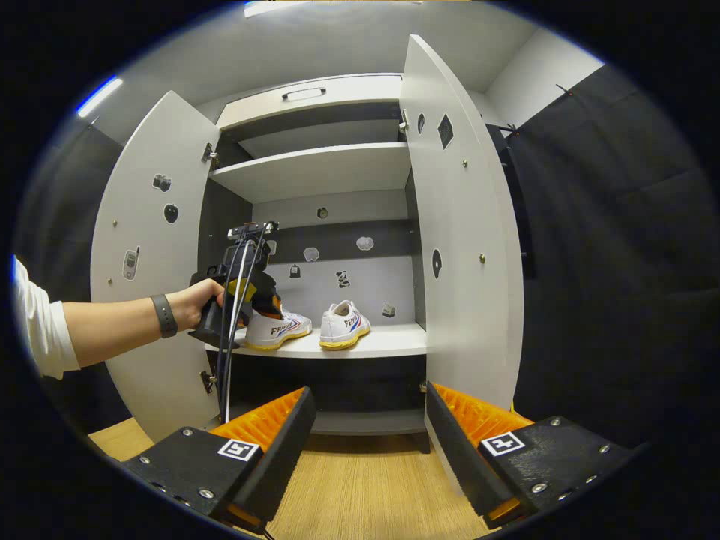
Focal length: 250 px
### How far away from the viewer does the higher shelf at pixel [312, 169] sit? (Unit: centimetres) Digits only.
50.9

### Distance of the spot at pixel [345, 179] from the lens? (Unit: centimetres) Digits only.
58.7

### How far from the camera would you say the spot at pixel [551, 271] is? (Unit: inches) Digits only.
27.0

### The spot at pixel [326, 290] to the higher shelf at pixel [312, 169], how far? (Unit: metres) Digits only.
0.387

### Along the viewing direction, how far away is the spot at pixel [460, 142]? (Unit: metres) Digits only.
0.189

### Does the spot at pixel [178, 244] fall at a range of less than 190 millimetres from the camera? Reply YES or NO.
NO.

